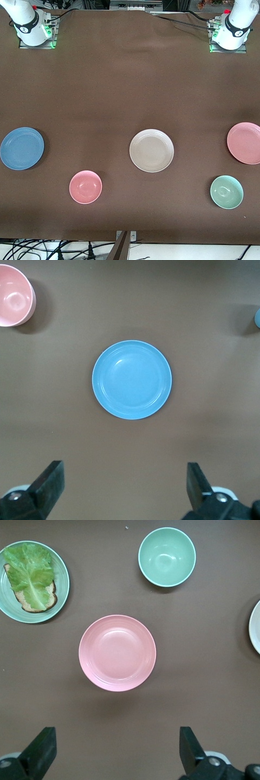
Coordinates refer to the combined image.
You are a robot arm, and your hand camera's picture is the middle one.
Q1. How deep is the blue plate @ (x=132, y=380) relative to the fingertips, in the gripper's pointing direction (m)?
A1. 0.389 m forward.

